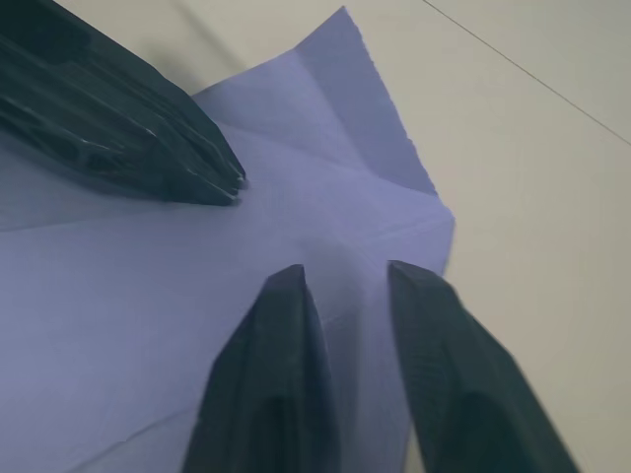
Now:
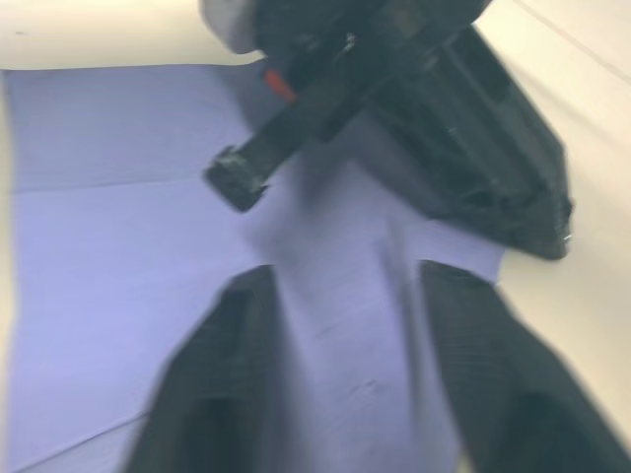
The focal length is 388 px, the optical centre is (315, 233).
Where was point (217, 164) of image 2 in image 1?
moved
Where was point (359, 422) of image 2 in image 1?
out of view
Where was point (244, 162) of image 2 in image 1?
moved
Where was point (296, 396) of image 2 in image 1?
out of view
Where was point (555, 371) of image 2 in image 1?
on the gripper
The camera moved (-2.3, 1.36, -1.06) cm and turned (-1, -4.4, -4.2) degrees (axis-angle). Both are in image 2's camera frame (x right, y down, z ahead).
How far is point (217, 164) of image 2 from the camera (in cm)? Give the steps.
Same point in image 1: it moved, so can't triangulate
Depth ~ 8.7 cm
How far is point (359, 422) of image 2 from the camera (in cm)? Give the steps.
Same point in image 1: out of view, so can't triangulate
Depth ~ 8.6 cm
